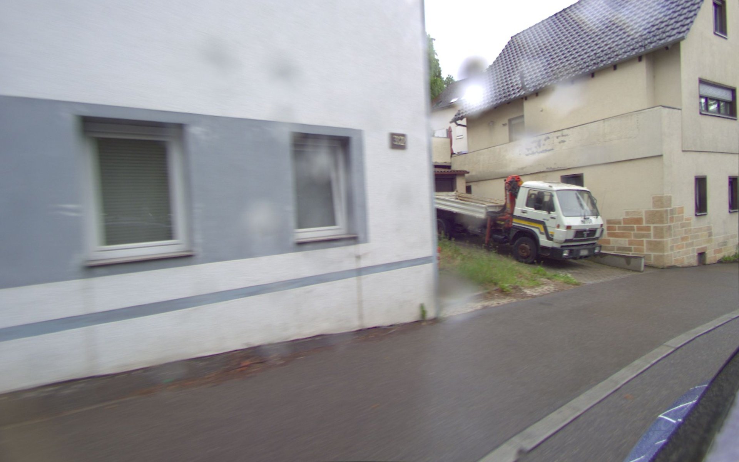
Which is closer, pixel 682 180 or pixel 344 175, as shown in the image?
pixel 344 175

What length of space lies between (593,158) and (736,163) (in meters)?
5.52

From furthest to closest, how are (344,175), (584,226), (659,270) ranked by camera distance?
(659,270)
(584,226)
(344,175)

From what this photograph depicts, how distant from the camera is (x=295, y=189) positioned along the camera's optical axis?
16.2ft

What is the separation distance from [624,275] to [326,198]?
8.71 metres

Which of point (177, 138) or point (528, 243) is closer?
point (177, 138)

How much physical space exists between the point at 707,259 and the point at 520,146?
23.7ft

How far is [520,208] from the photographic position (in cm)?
1112

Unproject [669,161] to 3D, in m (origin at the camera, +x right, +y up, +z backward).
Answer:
(9.04, 1.86, -11.34)

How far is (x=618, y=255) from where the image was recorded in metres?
11.2

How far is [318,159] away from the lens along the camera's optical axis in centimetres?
519

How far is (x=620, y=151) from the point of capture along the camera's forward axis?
12.3m

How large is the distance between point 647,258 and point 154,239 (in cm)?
1358

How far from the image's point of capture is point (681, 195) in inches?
461

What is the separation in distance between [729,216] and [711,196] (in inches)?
59.9

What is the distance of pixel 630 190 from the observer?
12171 millimetres

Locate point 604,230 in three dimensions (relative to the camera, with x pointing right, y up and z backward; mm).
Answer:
(8137, -138, -12938)

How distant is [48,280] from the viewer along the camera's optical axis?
10.1ft

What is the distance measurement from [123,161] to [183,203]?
653 millimetres

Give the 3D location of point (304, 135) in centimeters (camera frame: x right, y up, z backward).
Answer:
(-74, 108, -470)

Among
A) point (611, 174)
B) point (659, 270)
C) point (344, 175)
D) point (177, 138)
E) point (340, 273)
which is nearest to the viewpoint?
point (177, 138)

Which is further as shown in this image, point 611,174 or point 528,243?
point 611,174

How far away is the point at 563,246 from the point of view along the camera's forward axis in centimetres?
1137
